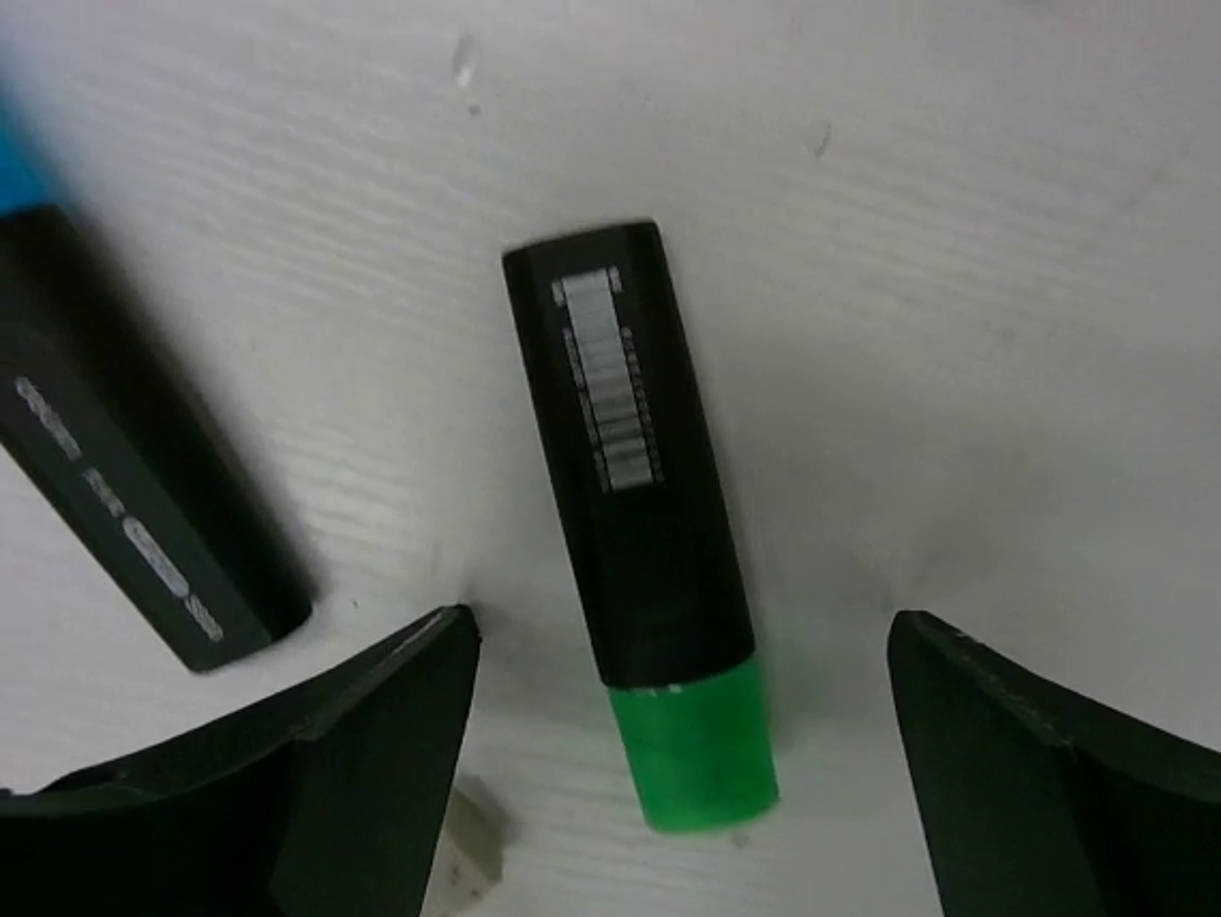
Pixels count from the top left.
Test: the green-capped black highlighter @ [643, 566] width greater than 1 cm?
Yes.

Report the point-to-point distance between the beige eraser @ [459, 858] and the blue-capped highlighter @ [118, 485].
I'd say 8.5 cm.

Check the length of the green-capped black highlighter @ [643, 566].
close to 10.1 cm

